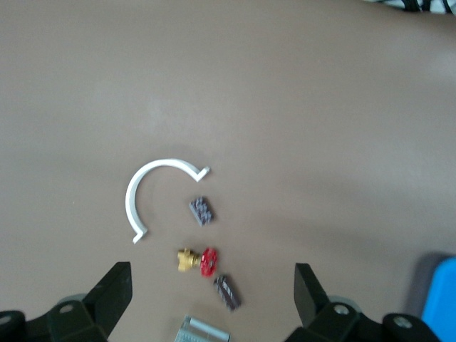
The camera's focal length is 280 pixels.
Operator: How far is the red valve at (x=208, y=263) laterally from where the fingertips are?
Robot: Left 29 mm
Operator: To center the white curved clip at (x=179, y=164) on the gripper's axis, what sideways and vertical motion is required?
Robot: Left 83 mm / up 50 mm
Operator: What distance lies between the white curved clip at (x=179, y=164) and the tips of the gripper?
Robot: 363 mm
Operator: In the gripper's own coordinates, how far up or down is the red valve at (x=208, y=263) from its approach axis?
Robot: Down 127 mm
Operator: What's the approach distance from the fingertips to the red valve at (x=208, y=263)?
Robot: 319 mm
